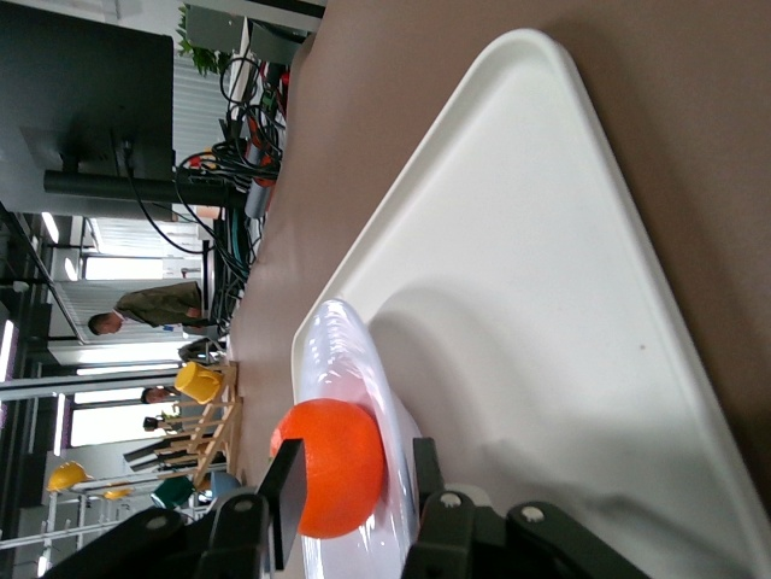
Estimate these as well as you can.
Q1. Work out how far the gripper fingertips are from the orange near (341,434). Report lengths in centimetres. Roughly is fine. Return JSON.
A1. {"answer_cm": 4}

